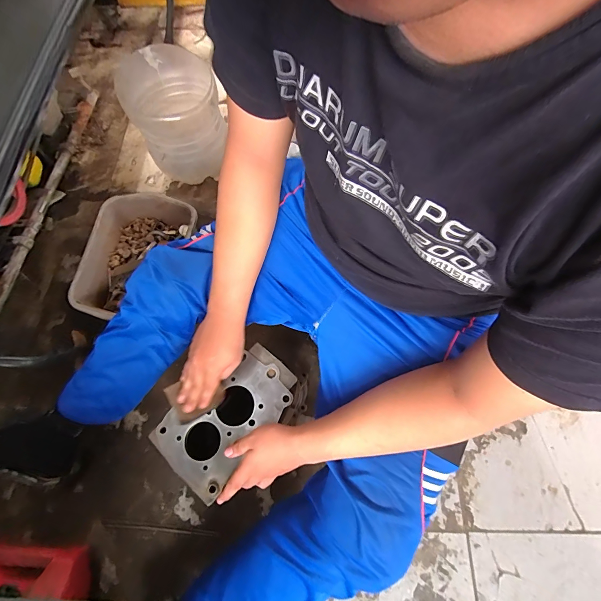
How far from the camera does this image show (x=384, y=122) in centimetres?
22.8

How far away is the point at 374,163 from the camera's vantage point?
279 millimetres

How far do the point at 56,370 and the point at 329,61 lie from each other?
2.938ft

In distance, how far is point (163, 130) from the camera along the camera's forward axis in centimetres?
81.0

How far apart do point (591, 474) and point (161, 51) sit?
4.806 ft

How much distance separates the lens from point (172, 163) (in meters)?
0.917

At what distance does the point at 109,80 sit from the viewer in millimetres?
1186

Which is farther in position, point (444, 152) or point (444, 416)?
point (444, 416)

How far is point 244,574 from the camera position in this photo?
51.3cm

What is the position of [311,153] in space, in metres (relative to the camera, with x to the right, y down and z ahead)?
(0.012, -0.158, 0.340)

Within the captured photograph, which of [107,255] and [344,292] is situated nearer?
[344,292]

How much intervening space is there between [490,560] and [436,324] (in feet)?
1.907

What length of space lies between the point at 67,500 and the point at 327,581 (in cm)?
62.1

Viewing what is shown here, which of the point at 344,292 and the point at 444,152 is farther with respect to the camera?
the point at 344,292

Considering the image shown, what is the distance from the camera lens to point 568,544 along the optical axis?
2.151ft

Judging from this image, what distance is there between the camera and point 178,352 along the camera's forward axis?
2.154 ft

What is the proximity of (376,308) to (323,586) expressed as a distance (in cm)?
41.1

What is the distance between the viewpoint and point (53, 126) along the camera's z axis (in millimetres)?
947

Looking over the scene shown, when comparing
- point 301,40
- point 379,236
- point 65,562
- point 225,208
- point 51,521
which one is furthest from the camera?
point 51,521

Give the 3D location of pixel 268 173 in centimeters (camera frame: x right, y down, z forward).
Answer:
(-4.6, -18.6, 46.3)

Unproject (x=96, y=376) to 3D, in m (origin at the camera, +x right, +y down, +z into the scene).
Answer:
(-0.398, 0.149, 0.617)

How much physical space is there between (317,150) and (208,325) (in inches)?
12.39

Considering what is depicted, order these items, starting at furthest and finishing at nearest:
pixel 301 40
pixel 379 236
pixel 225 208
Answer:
pixel 225 208 → pixel 379 236 → pixel 301 40
